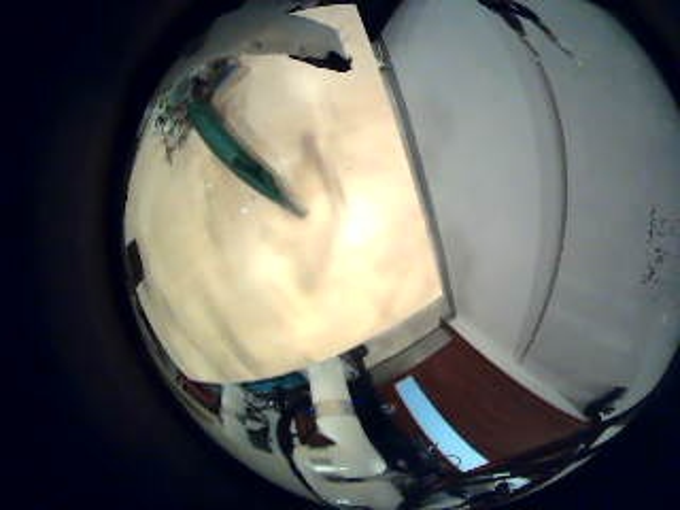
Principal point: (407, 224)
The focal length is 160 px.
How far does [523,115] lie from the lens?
379 mm

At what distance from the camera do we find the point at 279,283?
0.672 feet

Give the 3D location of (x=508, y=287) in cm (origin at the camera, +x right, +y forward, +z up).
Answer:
(54.6, 73.4, -34.2)

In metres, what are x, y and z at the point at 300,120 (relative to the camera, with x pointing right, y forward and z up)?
(-0.159, 0.180, 0.155)

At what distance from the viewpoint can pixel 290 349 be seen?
22.0cm

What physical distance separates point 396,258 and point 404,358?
142.3 centimetres

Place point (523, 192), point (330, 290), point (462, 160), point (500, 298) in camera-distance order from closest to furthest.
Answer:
point (330, 290), point (523, 192), point (462, 160), point (500, 298)

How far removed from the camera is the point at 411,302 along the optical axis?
33.7cm

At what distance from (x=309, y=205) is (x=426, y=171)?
2.830 ft

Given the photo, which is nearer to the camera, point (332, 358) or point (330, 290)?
point (330, 290)

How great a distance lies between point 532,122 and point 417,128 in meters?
0.646

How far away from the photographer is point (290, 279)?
21.3 cm

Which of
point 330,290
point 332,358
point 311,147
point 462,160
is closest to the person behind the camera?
point 311,147

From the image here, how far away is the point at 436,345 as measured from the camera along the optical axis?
1.214 m

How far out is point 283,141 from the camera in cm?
17.6

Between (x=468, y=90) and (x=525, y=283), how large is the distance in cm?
89.5

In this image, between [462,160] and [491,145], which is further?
[462,160]

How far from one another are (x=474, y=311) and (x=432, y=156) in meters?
1.181

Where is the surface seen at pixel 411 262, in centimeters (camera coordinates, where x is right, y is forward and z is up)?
(0.7, 31.6, -7.6)

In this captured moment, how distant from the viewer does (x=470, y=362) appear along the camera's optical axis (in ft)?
3.119

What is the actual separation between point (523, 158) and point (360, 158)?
0.541m

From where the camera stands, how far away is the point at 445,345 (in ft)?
3.894

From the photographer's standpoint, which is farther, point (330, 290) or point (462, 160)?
point (462, 160)
